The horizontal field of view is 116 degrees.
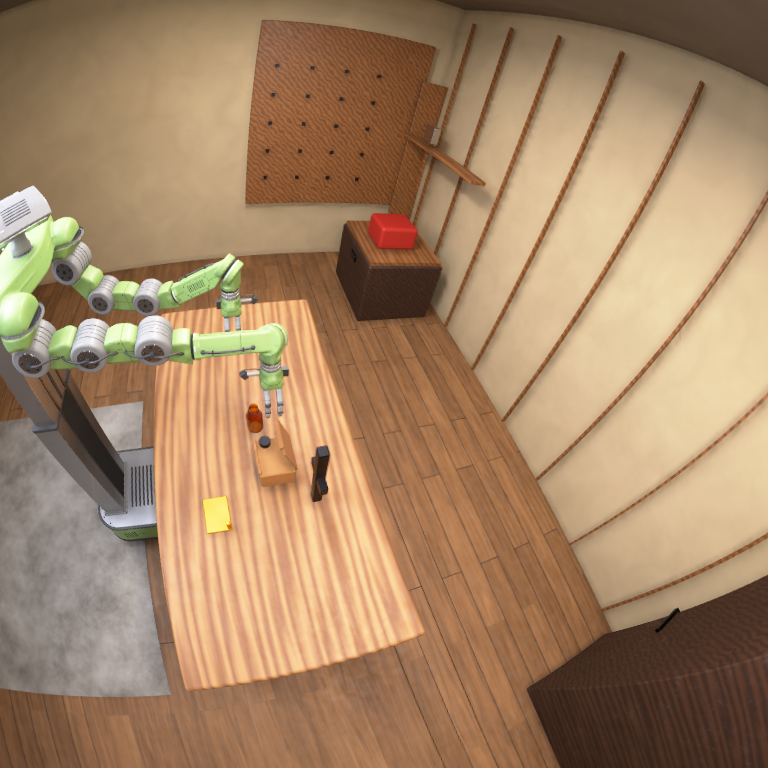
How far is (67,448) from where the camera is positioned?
1.040 m

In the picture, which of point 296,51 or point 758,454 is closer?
point 758,454

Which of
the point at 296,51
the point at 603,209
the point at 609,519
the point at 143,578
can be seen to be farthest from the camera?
the point at 296,51

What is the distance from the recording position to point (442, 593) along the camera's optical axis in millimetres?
1852

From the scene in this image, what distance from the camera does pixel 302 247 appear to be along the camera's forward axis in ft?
11.954

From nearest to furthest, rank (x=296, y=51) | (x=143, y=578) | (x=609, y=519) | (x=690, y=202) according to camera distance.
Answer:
(x=690, y=202) → (x=143, y=578) → (x=609, y=519) → (x=296, y=51)

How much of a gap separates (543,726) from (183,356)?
7.984ft

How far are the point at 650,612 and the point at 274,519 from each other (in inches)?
83.53

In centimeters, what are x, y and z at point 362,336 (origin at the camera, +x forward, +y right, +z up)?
(303.8, -17.3, 38.2)

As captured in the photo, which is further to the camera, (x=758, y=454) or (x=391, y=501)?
(x=391, y=501)

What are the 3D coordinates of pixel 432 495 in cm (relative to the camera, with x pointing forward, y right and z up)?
(224.9, 29.7, -68.2)

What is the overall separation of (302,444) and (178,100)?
2840 millimetres

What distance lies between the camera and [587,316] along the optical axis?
1920mm

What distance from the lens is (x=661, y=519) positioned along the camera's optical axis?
153.7 cm

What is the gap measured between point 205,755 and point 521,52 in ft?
14.607

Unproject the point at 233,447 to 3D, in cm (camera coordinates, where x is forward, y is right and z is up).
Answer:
(135.4, -57.1, -24.1)

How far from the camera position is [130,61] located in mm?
1645

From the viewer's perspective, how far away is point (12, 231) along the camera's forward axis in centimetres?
52.5

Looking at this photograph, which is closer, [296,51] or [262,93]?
[296,51]

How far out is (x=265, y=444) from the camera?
4.186 feet

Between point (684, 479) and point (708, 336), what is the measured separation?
0.699 m

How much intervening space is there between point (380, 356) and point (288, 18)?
9.352ft

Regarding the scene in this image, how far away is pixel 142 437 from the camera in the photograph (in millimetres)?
2035
